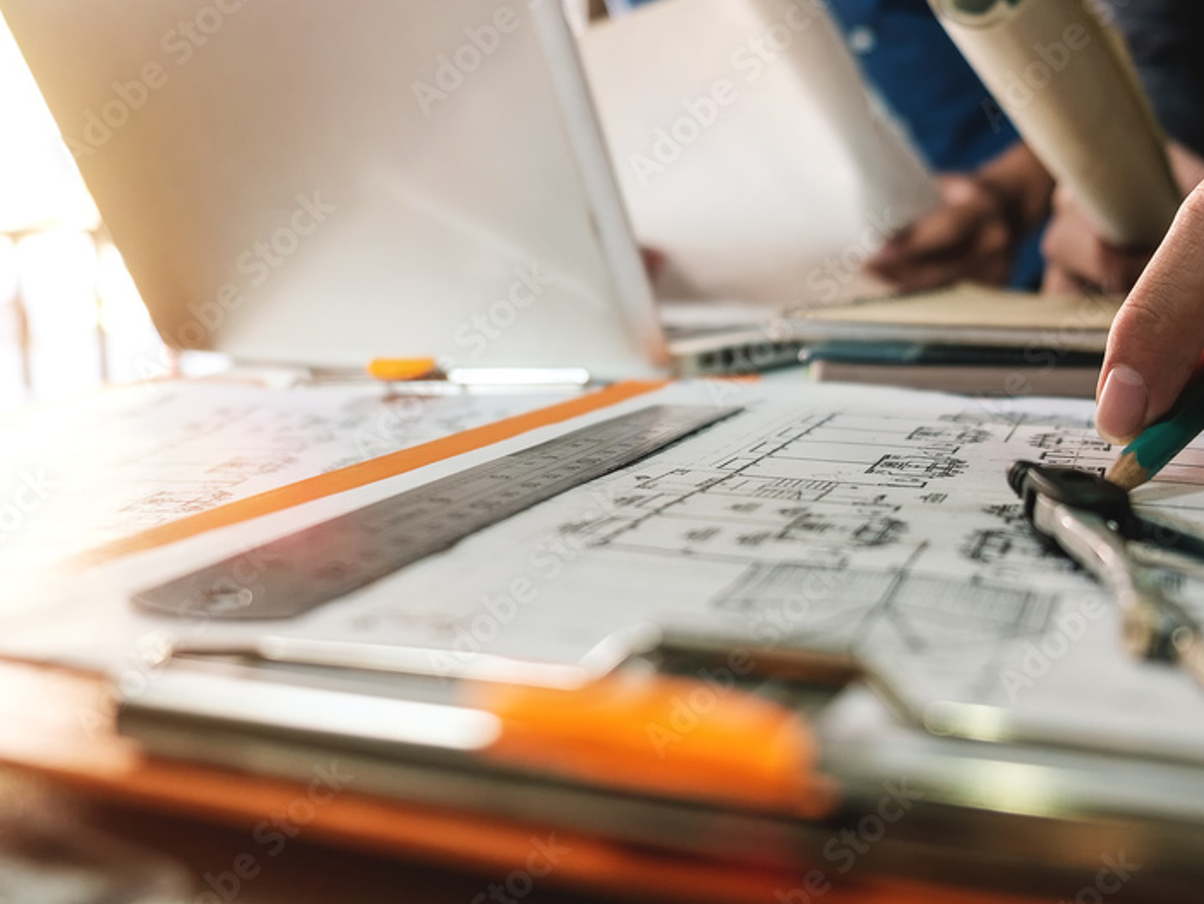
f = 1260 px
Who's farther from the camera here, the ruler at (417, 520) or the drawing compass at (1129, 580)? The ruler
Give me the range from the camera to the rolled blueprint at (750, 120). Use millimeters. Roughly 819mm
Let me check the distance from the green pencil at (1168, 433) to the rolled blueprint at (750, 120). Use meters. Roughly 0.478m
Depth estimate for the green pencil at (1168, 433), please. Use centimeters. Roughly 38.2cm
